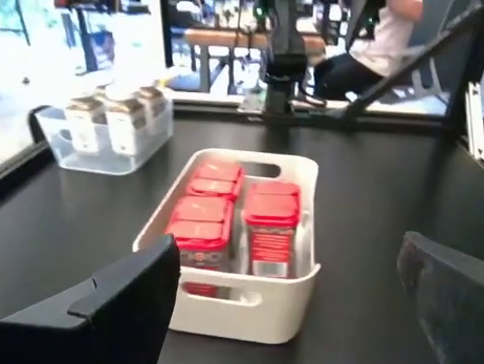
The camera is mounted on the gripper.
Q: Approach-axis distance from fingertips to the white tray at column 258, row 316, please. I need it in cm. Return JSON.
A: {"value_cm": 11.0}
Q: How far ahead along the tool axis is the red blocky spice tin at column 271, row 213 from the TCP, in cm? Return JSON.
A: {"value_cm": 17.2}
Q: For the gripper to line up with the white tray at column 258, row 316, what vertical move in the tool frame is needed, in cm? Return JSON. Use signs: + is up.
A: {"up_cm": -11.9}
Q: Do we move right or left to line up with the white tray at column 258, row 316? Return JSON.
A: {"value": "left"}
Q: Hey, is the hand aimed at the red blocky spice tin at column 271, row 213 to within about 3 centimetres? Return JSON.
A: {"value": false}
